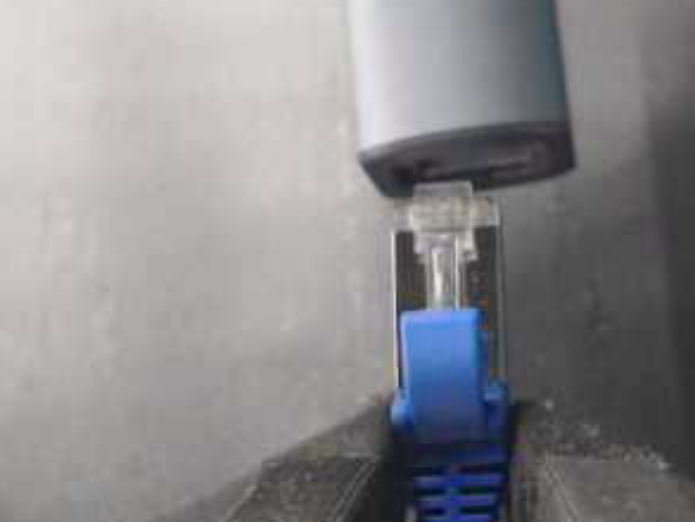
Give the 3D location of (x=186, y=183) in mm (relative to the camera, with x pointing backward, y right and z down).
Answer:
(-266, -27, -13)

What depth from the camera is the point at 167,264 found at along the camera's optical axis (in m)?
0.261

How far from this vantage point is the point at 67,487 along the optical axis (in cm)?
25.0

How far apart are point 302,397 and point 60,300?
0.150ft

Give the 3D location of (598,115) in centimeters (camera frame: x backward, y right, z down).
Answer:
(-25.6, 4.2, -2.4)

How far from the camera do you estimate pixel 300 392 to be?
0.816ft

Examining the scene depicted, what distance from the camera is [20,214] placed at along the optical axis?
270 mm

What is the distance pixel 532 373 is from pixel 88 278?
0.077 meters

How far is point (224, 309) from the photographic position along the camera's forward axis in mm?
256

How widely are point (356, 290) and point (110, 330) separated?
42mm

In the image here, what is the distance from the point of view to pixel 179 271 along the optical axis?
0.855ft

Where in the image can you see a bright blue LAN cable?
[458,423]

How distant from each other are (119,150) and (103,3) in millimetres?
29

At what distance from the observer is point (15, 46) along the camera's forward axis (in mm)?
283

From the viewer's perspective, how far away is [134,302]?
0.852ft
